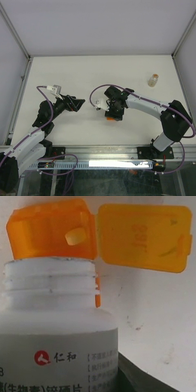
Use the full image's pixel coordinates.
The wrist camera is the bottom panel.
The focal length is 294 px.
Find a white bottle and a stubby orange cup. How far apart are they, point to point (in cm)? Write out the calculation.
White bottle: pixel (53, 360), depth ≈ 9.0 cm
Stubby orange cup: pixel (50, 227), depth ≈ 12.7 cm
Gap across the image ≈ 5.2 cm
Depth gap = 12.7 - 9.0 = 3.7 cm
Straight-line distance = √(gap across the image² + depth gap²) = √(5.2² + 3.7²) = 6.4 cm
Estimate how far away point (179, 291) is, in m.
0.179
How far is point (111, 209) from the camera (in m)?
0.121
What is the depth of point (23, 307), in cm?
9.8
